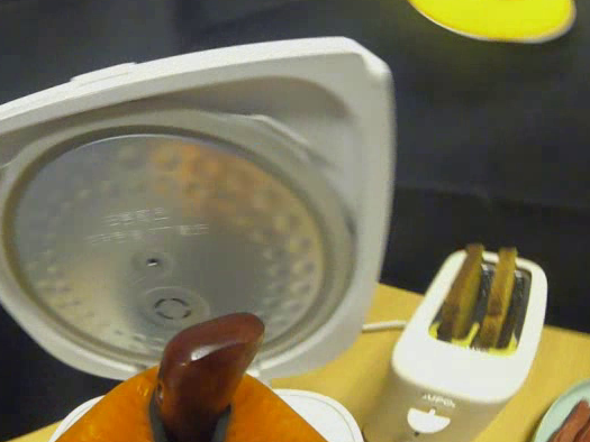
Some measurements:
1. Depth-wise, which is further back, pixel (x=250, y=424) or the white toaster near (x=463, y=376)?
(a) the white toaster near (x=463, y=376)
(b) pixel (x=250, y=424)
a
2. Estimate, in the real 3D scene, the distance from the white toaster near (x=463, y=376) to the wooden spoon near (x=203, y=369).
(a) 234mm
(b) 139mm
a
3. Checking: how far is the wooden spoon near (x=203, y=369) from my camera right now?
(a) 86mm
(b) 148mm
a
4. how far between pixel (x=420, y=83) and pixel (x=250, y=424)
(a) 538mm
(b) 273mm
a
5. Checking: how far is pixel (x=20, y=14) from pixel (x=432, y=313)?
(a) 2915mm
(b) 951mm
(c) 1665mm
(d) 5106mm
b
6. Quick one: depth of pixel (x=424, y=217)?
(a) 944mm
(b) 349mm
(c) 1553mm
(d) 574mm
d
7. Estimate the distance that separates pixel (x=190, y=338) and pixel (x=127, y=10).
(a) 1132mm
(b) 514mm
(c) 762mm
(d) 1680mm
c
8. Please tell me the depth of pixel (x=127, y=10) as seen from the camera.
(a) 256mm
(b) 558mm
b
